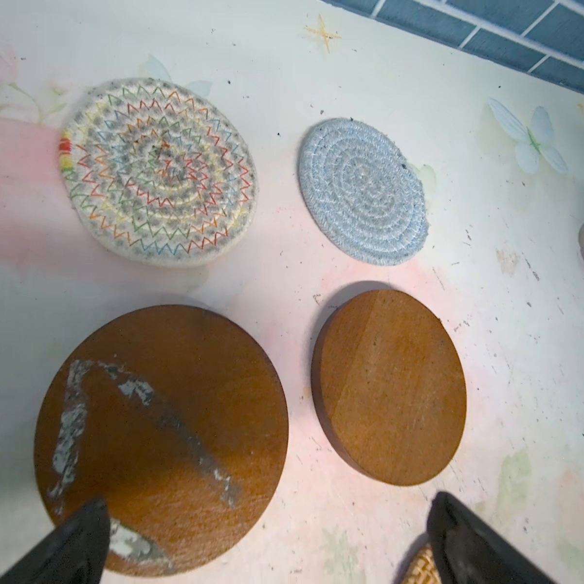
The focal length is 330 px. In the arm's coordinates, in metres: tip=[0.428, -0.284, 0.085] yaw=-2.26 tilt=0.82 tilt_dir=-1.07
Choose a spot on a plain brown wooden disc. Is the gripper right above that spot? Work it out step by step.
Plain brown wooden disc: at (177, 448)
Going straight down, the gripper lands at: (214, 474)
Gap right in the image ≈ -0.017 m
Gap up in the image ≈ 0.011 m
Image right, in the arm's axes = (cos(yaw), sin(yaw)) = (cos(-2.26), sin(-2.26)) = (-0.636, -0.772)
Image up, in the arm's axes = (-sin(yaw), cos(yaw)) = (0.772, -0.636)
Move = gap right × image right + gap up × image up = -0.017 × (-0.636, -0.772) + 0.011 × (0.772, -0.636) = (0.019, 0.006) m
Target = tip + move = (0.428, -0.284) + (0.019, 0.006) = (0.447, -0.278) m
Distance to move = √(0.019² + 0.006²) = 0.01992 m
Lined up (within 0.02 m)? 0.01992 < 0.02, so yes
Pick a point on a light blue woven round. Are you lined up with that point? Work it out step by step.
Light blue woven round: at (359, 183)
Going straight down, the gripper lands at: (214, 474)
Gap right in the image ≈ 0.098 m
Gap up in the image ≈ 0.172 m
Image right, in the arm's axes = (cos(yaw), sin(yaw)) = (cos(-2.26), sin(-2.26)) = (-0.636, -0.772)
Image up, in the arm's axes = (-sin(yaw), cos(yaw)) = (0.772, -0.636)
Move = gap right × image right + gap up × image up = 0.098 × (-0.636, -0.772) + 0.172 × (0.772, -0.636) = (0.070, -0.185) m
Target = tip + move = (0.428, -0.284) + (0.070, -0.185) = (0.498, -0.469) m
Distance to move = √(0.070² + (-0.185)²) = 0.198 m
Lined up (within 0.02 m)? 0.198 ≥ 0.02, so no
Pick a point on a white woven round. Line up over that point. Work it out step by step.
White woven round: at (155, 156)
Going straight down, the gripper lands at: (214, 474)
Gap right in the image ≈ -0.039 m
Gap up in the image ≈ 0.152 m
Image right, in the arm's axes = (cos(yaw), sin(yaw)) = (cos(-2.26), sin(-2.26)) = (-0.636, -0.772)
Image up, in the arm's axes = (-sin(yaw), cos(yaw)) = (0.772, -0.636)
Move = gap right × image right + gap up × image up = -0.039 × (-0.636, -0.772) + 0.152 × (0.772, -0.636) = (0.142, -0.067) m
Target = tip + move = (0.428, -0.284) + (0.142, -0.067) = (0.570, -0.351) m
Distance to move = √(0.142² + (-0.067)²) = 0.157 m
Lined up to begin with (within 0.02 m)? 0.157 ≥ 0.02, so no
